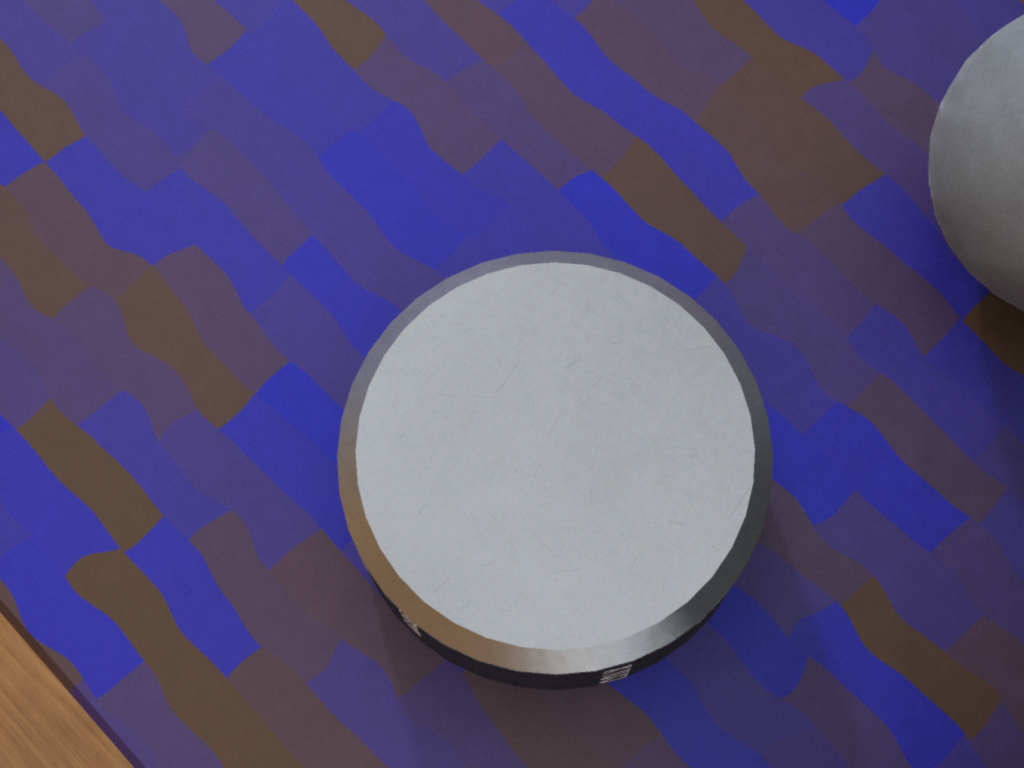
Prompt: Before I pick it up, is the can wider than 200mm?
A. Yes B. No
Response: B

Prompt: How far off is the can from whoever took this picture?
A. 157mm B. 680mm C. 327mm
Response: C

